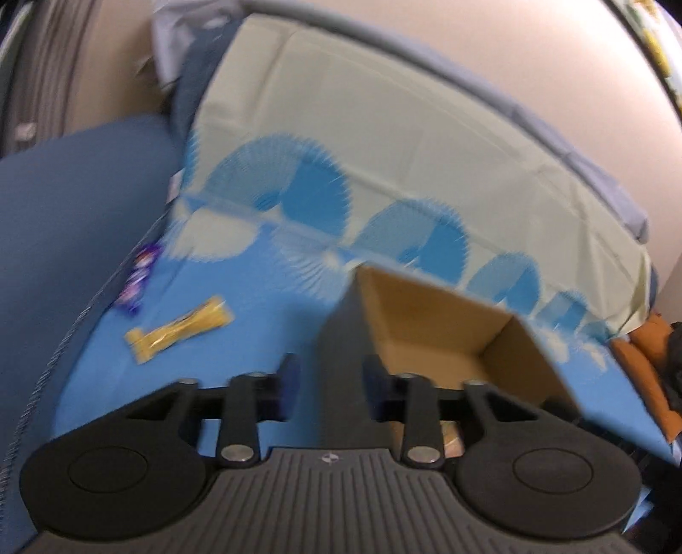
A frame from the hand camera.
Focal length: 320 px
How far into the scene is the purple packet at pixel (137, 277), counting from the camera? about 13.6in
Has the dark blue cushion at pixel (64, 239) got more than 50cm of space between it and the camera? no
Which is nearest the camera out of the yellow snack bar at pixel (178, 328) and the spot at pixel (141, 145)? the yellow snack bar at pixel (178, 328)
